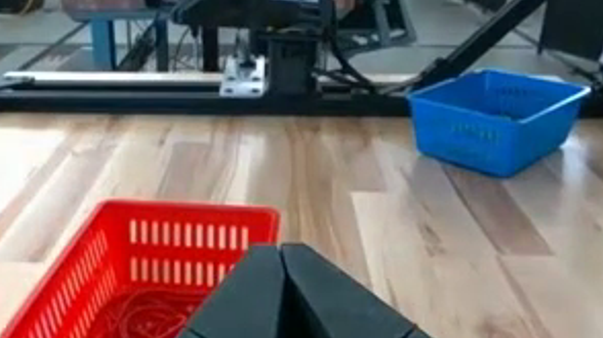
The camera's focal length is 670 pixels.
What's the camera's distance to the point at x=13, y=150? The depth is 63.4cm.
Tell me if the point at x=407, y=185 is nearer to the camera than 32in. Yes
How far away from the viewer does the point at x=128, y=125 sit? Maybe 70.9cm.
